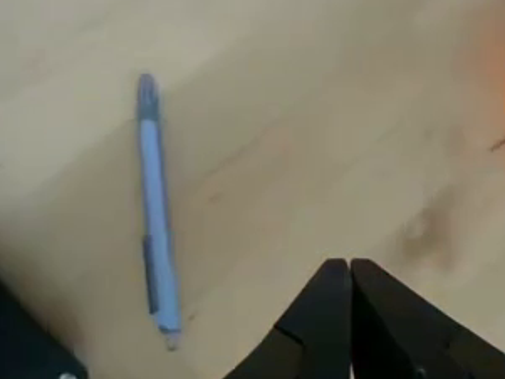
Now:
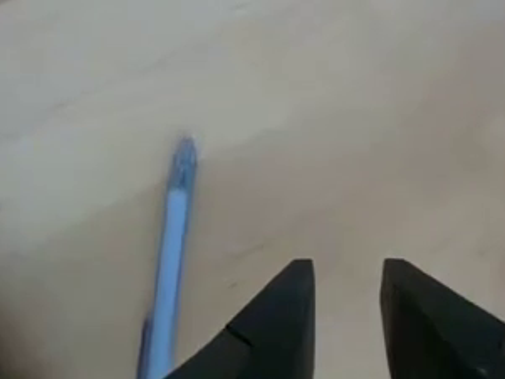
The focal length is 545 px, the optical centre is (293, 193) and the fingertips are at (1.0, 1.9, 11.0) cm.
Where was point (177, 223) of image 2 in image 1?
[152, 149]
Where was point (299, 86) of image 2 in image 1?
[236, 11]
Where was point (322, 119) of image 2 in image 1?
[263, 37]
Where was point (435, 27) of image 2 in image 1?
out of view
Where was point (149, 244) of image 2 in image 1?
[132, 173]
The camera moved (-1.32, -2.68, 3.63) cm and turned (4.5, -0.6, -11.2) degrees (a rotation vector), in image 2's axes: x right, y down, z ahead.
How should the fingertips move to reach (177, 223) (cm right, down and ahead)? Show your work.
Match in image 1: (152, 149)
Lens distortion: small
Without the rotation = (152, 149) rotated by (-4.5, 0.6, 11.2) degrees = (166, 166)
Parallax in y = 166 - 223 = -57 px
Pixels from centre = 166 - 193 = -27 px
Depth = (focal length · move down - pixels from centre · move ahead) / parallax = (545 · (-2.68) - (-27) · 3.63) / (-57) = (-1460.6 - (-98.01)) / (-57) = -1362.59 / (-57) = 23.9 cm
Right of the camera = (x - centre x) · depth / focal length = (177 - 293) · 23.9 / 545 = -5.1 cm
Down from the camera = (y - centre y) · depth / focal length = (223 - 193) · 23.9 / 545 = 1.3 cm
Offset = (right, down, depth) - fingertips = (-5.1, 1.3, 23.9) - (1.0, 1.9, 11.0) = (-6.1, -0.6, 12.9) cm
If I closed now, would that point be between the fingertips? no
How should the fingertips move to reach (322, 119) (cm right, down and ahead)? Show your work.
Match in image 1: (263, 37)
Lens distortion: small
Without the rotation = (263, 37) rotated by (-4.5, 0.6, 11.2) degrees = (295, 80)
Parallax in y = 80 - 119 = -39 px
Pixels from centre = 80 - 193 = -113 px
Depth = (focal length · move down - pixels from centre · move ahead) / parallax = (545 · (-2.68) - (-113) · 3.63) / (-39) = (-1460.6 - (-410.19)) / (-39) = -1050.41 / (-39) = 26.9 cm
Right of the camera = (x - centre x) · depth / focal length = (322 - 293) · 26.9 / 545 = 1.4 cm
Down from the camera = (y - centre y) · depth / focal length = (119 - 193) · 26.9 / 545 = -3.7 cm
Offset = (right, down, depth) - fingertips = (1.4, -3.7, 26.9) - (1.0, 1.9, 11.0) = (0.4, -5.6, 15.9) cm
If I closed now, would that point be between the fingertips? no
